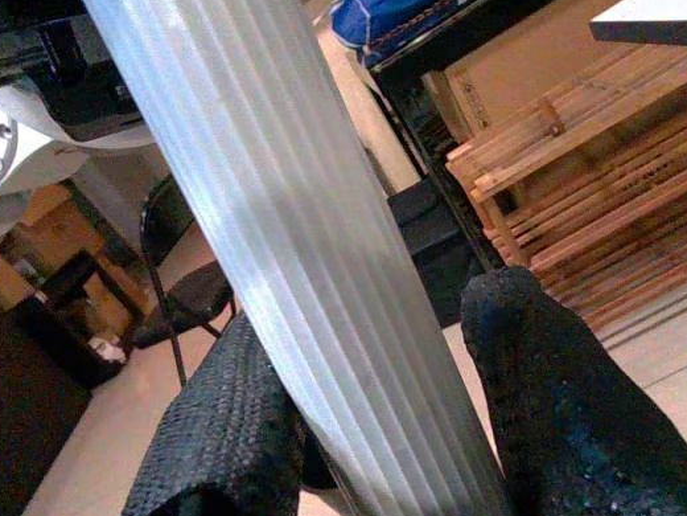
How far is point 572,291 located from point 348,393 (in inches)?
44.61

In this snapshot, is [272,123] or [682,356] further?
[682,356]

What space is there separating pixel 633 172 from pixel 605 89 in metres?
0.170

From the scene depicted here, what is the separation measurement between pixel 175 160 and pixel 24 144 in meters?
0.193

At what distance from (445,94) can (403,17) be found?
29.5 cm

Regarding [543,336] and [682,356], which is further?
[682,356]

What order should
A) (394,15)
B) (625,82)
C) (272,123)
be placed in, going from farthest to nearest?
(394,15) > (625,82) > (272,123)

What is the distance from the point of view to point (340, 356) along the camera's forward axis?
0.208 ft

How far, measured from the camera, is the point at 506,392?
7.4 cm

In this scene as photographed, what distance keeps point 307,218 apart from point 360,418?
0.026 m

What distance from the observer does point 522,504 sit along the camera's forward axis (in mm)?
68

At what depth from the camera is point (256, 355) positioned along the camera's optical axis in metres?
0.073

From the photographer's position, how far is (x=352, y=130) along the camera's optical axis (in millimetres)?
66

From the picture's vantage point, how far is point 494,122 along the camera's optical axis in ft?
3.539

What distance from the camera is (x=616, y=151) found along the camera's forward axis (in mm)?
1040

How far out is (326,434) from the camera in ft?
0.224

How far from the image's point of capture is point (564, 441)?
61 millimetres

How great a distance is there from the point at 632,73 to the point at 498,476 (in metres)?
1.015

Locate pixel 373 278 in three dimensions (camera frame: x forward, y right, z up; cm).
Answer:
(6.3, 0.4, -0.2)

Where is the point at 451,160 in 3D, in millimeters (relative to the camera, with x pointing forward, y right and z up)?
(1029, 212, 191)

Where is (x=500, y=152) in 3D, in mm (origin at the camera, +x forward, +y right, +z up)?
(951, 286, 192)

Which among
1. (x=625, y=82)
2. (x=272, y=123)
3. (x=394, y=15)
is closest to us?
(x=272, y=123)

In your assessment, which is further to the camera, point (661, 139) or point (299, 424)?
point (661, 139)
